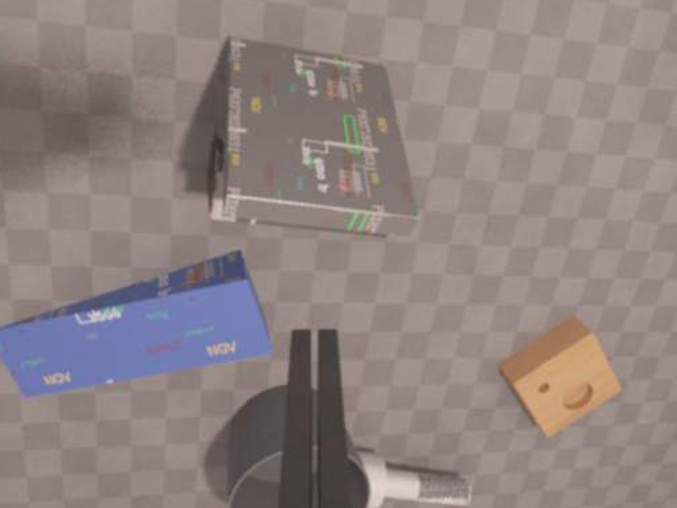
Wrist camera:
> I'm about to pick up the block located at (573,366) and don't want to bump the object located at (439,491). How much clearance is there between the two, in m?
0.07
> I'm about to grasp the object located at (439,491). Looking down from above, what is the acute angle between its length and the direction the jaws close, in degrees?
19
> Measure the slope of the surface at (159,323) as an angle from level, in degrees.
15
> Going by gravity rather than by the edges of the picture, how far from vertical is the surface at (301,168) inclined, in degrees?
30
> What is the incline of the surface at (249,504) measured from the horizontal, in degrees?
86
